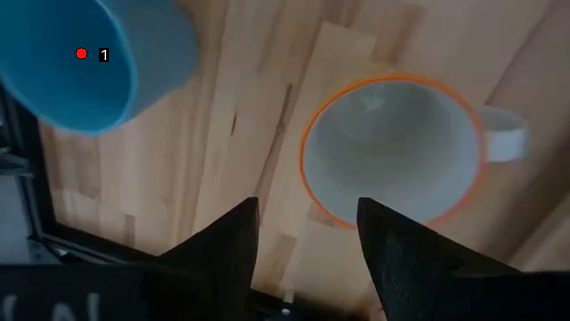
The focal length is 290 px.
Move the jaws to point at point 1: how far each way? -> left by 0.154 meters, up by 0.059 meters
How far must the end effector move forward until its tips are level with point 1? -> about 0.116 meters
